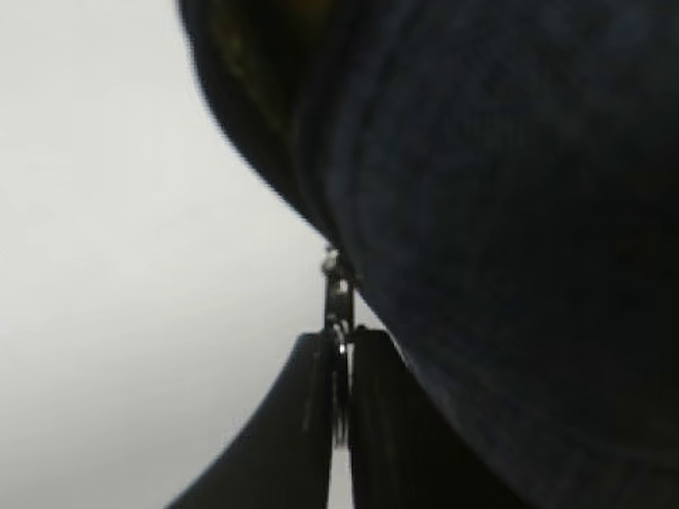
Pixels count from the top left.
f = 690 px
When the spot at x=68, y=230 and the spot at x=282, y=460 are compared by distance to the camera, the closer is the spot at x=282, y=460.
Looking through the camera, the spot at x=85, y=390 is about 203 millimetres away.
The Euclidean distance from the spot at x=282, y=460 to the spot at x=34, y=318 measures 163 millimetres.
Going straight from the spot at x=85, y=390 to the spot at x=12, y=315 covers 39 millimetres.
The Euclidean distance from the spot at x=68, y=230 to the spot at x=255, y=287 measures 71 millimetres.
